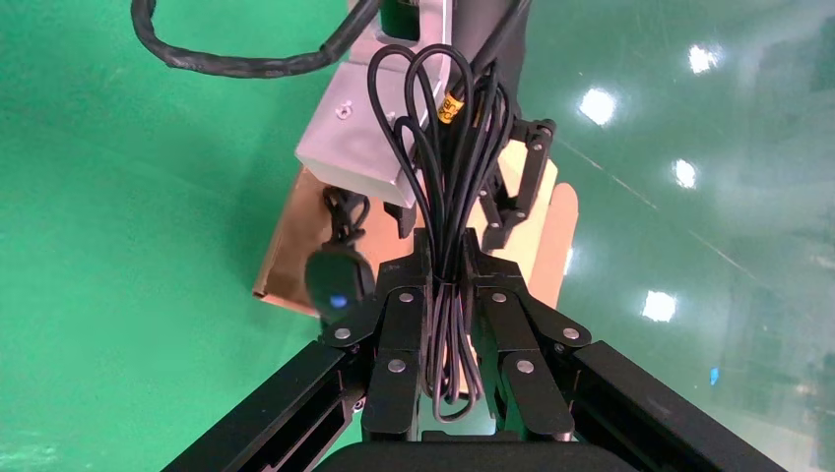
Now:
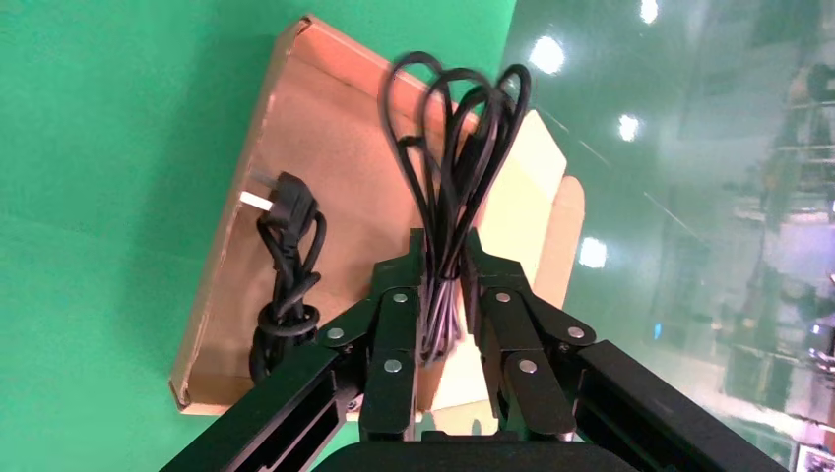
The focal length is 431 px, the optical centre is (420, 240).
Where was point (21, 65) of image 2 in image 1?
[191, 94]
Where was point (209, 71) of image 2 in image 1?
[290, 99]
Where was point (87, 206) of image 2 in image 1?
[215, 177]
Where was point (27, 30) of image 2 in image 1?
[196, 76]
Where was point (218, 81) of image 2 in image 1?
[295, 105]
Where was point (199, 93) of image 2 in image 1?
[283, 112]
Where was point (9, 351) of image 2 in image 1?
[167, 259]
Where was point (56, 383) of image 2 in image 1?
[188, 283]
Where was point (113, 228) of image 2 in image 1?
[228, 192]
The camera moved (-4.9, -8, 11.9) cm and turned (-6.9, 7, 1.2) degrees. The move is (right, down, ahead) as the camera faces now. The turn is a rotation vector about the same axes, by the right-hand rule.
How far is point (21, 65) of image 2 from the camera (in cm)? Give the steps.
Match in image 1: (191, 94)
Lens distortion: small
With the camera's turn undone = (191, 94) rotated by (6.9, -7, -1.2) degrees = (100, 25)
Shift in x = 100 − 21 = 79 px
Pixels from centre = 100 − 420 = -320 px
Depth = (focal length × move right − pixels from centre × move ahead) / shift = (431 × (-4.9) − (-320) × 11.9) / 79 = (-2111.9 − (-3808)) / 79 = 1696.1 / 79 = 21.5 cm
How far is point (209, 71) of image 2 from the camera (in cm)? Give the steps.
Match in image 1: (290, 99)
Lens distortion: small
With the camera's turn undone = (290, 99) rotated by (6.9, -7, -1.2) degrees = (218, 34)
Shift in y = 34 − 71 = -37 px
Pixels from centre = 34 − 240 = -206 px
Depth = (focal length × move down − pixels from centre × move ahead) / shift = (431 × (-8) − (-206) × 11.9) / (-37) = (-3448 − (-2451.4)) / (-37) = -996.6 / (-37) = 26.9 cm
